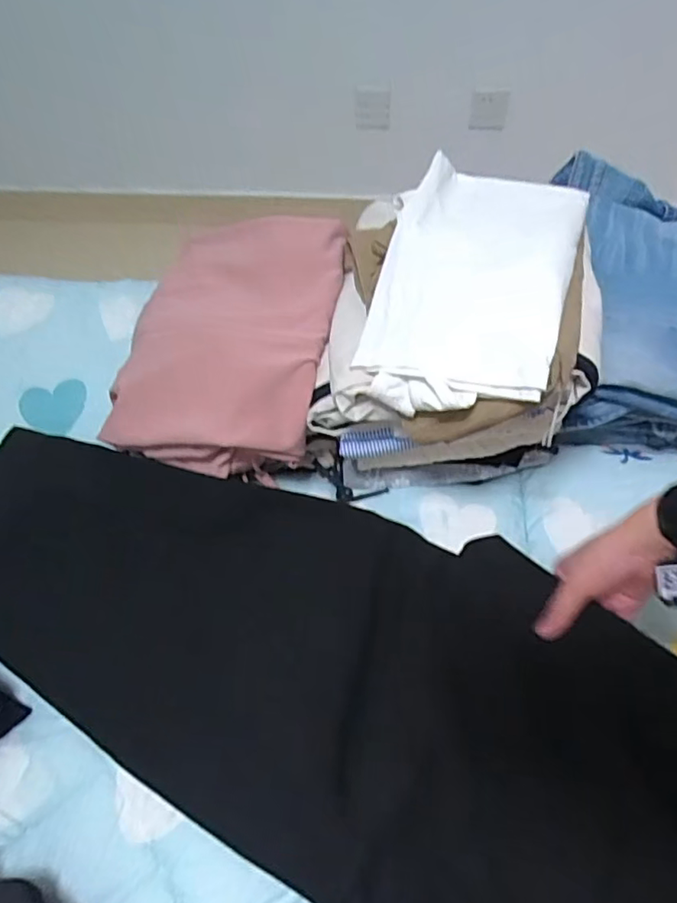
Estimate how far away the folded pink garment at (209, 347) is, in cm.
69.5
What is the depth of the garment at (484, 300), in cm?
57.1
